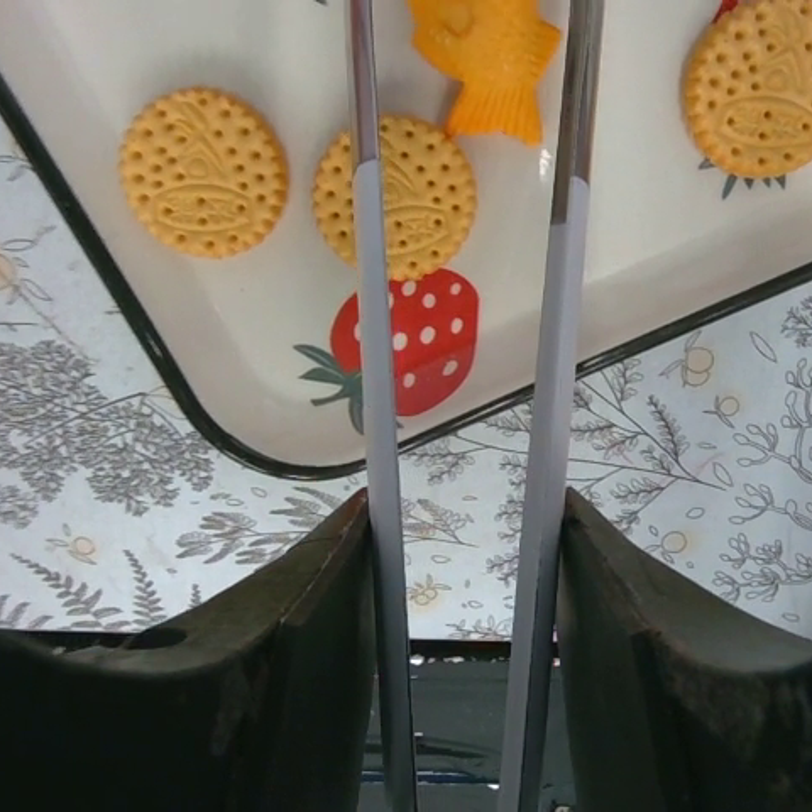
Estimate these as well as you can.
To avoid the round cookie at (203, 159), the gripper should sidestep right.
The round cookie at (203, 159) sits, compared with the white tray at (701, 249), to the left in the photo.
